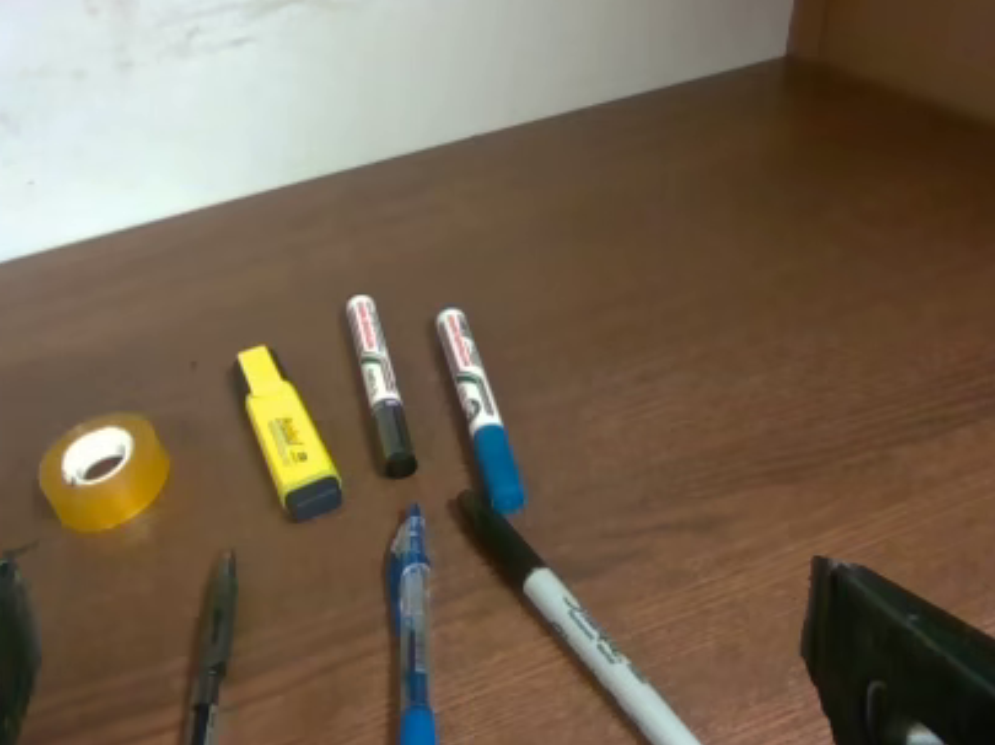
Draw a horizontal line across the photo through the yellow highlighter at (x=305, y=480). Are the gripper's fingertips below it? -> Yes
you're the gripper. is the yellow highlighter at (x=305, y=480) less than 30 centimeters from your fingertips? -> Yes
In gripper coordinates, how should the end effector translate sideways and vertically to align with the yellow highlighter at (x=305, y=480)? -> Left 5.2 centimeters, down 13.1 centimeters
